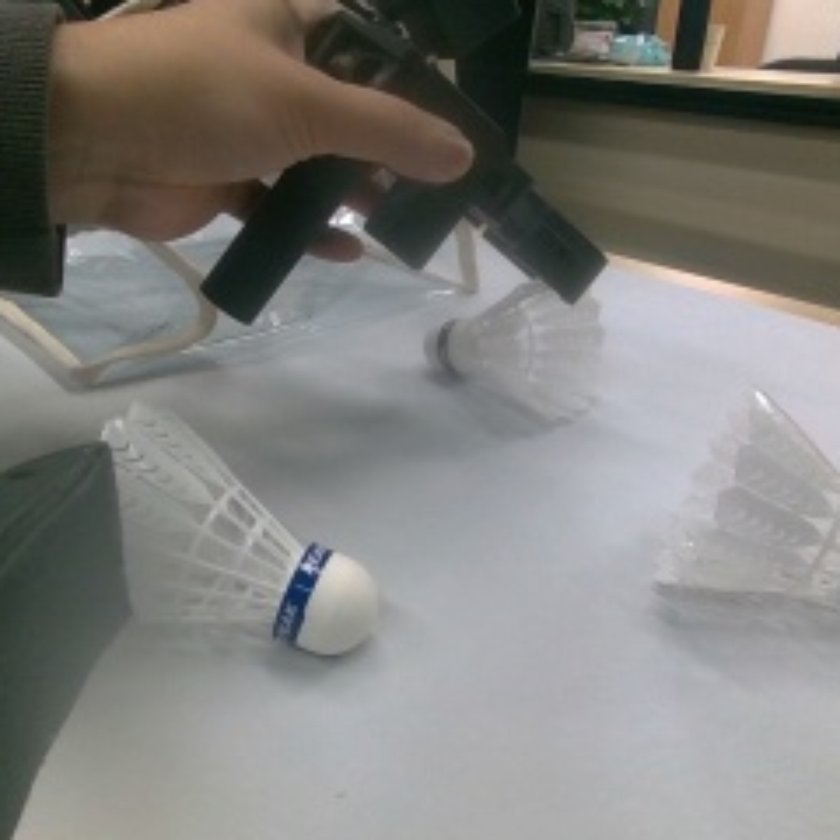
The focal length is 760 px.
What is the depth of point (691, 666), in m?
0.20
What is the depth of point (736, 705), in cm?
18.8
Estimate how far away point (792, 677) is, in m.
0.20
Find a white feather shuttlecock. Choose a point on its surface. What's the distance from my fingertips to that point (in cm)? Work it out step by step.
Where the fingertips would meet: pixel (471, 463), depth ≈ 11.2 cm
White feather shuttlecock: pixel (761, 533), depth ≈ 20.1 cm
Forward = object depth − fingertip depth = 20.1 − 11.2 = 8.9 cm
Right of the fingertips ≈ 8.4 cm
Down from the fingertips ≈ 2.4 cm
Total distance = √(forward² + right² + down²) = √(8.9² + 8.4² + 2.4²) = 12.5 cm
